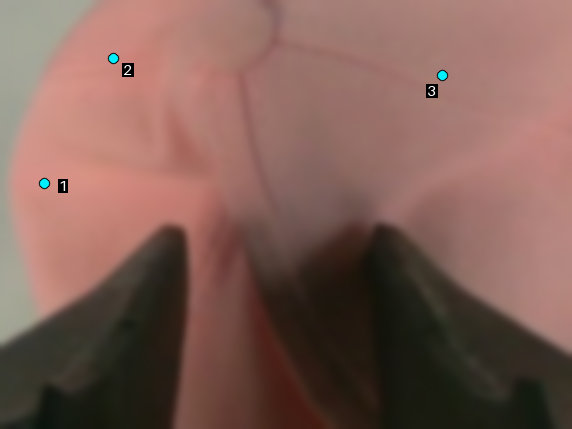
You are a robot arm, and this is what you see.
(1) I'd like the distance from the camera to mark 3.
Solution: 6.1 in
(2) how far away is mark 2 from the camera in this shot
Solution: 6.1 in
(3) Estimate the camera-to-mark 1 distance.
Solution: 6.5 in
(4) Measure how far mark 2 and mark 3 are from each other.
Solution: 2.6 in
